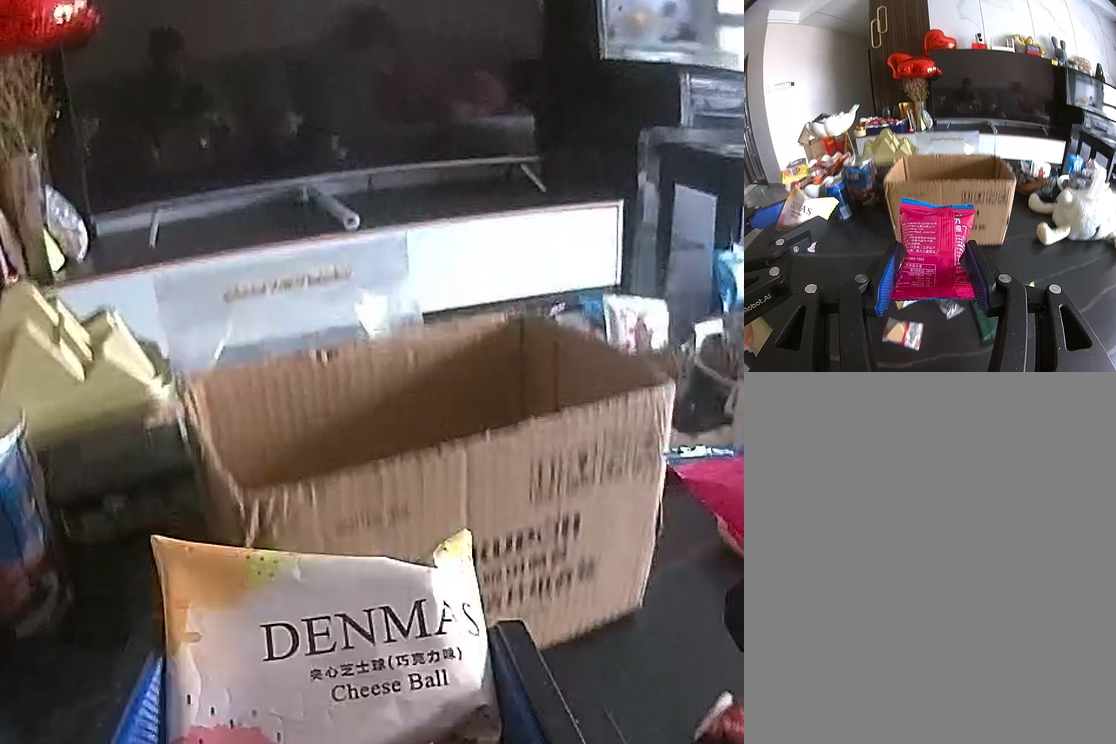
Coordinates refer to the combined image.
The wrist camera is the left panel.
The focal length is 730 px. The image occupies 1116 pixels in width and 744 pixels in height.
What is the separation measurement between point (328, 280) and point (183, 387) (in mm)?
197

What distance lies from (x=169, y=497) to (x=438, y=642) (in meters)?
0.36

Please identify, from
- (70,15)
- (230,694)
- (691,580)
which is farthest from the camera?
(70,15)

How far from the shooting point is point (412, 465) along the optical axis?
0.30 m

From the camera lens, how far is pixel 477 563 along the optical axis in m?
0.34

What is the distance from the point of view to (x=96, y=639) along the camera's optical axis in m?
0.41

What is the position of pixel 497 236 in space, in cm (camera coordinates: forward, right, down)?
(157.4, 27.8, -30.1)

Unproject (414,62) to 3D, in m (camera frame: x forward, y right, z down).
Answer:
(1.656, 0.111, -0.757)

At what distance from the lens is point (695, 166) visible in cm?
196.0

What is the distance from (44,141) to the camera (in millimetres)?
1457

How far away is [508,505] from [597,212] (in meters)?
1.44

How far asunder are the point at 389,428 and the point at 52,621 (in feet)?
0.84

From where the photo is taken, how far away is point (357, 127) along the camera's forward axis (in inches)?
66.40

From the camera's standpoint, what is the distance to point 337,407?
0.44 m

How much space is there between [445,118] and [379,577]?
1761 mm

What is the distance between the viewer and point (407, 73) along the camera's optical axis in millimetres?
1659

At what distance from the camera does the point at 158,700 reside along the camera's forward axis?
0.10 m

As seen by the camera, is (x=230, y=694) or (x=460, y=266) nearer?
(x=230, y=694)

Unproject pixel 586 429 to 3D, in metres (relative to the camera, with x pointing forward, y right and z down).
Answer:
(0.332, 0.102, 0.026)

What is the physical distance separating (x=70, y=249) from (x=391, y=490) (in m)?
1.40

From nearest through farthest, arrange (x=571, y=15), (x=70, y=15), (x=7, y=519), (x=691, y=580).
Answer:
(x=7, y=519), (x=691, y=580), (x=70, y=15), (x=571, y=15)

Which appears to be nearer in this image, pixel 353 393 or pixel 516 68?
pixel 353 393
